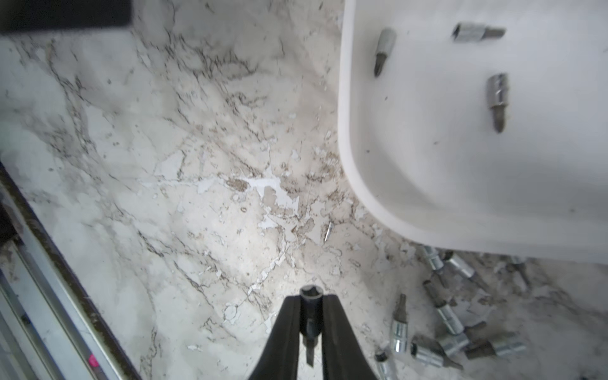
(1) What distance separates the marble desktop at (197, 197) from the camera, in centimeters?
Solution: 17.5 centimeters
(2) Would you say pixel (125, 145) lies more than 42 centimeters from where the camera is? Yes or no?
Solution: No
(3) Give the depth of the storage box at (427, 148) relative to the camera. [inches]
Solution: 6.3 inches
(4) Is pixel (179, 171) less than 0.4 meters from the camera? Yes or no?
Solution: Yes
